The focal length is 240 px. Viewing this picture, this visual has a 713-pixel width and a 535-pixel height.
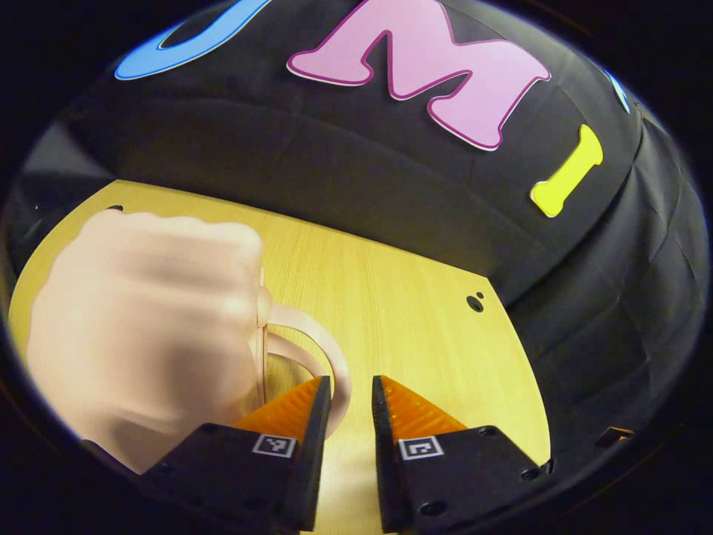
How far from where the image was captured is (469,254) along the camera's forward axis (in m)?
0.576

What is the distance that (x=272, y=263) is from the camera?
15.96 inches

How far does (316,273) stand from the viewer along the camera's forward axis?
0.427m

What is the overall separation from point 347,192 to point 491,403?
1.748ft

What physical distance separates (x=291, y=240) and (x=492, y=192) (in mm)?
421

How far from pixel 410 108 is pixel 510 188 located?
0.275 metres

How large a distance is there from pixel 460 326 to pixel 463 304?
0.270 ft

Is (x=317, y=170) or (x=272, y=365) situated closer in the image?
(x=272, y=365)

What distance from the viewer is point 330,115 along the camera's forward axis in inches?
11.10

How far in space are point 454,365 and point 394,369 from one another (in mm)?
133

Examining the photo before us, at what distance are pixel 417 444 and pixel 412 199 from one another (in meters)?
0.440

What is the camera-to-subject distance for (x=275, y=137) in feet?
1.022

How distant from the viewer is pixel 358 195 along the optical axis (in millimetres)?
428

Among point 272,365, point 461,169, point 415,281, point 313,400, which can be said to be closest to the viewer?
point 313,400

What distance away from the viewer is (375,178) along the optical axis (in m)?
0.393

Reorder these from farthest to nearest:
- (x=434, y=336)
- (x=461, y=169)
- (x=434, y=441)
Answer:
(x=434, y=336) > (x=461, y=169) > (x=434, y=441)

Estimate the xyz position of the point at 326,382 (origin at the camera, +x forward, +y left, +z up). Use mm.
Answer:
(129, 18, -78)

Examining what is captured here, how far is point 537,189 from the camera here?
383 millimetres

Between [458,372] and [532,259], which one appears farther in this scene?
[532,259]

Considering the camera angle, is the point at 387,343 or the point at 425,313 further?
the point at 425,313

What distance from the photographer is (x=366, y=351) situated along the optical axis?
0.344 meters

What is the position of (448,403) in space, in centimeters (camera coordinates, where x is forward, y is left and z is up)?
(31.3, -15.1, -25.3)

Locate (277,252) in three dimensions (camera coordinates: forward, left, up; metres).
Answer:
(0.429, 0.146, 0.032)
